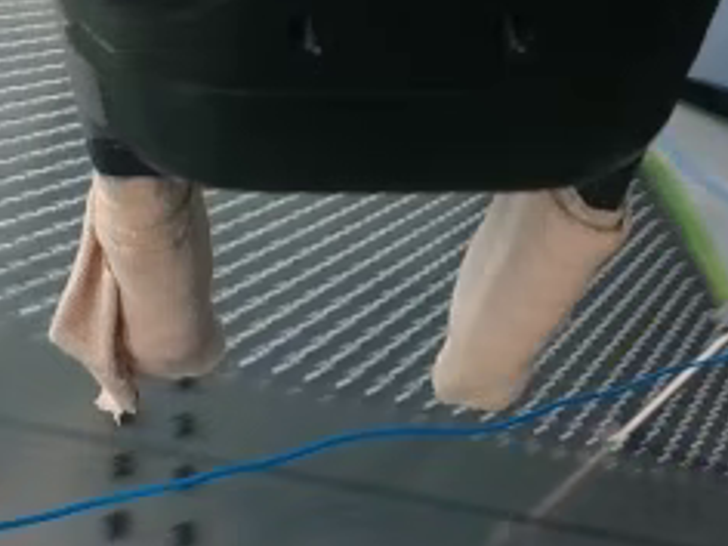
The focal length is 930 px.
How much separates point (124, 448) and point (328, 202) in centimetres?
28.6

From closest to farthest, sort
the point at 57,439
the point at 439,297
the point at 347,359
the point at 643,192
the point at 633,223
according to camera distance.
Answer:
the point at 57,439
the point at 347,359
the point at 439,297
the point at 633,223
the point at 643,192

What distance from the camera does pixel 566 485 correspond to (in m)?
0.562

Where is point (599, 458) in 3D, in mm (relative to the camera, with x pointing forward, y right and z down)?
(599, 146, 115)

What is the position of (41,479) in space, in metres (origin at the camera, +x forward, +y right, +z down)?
(0.391, -0.138, 0.089)

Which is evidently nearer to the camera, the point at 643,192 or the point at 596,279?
the point at 596,279

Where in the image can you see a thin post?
(686, 374)

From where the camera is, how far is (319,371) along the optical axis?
529 millimetres

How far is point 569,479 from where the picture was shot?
568mm

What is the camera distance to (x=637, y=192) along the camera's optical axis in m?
0.947

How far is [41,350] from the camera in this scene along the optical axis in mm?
442

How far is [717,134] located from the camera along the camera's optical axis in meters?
1.227

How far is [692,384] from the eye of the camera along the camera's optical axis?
0.722m

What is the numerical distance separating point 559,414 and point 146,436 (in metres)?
0.288

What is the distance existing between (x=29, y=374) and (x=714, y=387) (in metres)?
0.521

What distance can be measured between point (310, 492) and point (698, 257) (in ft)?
1.865

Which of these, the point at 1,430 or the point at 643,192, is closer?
the point at 1,430

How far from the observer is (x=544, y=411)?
60.2 centimetres
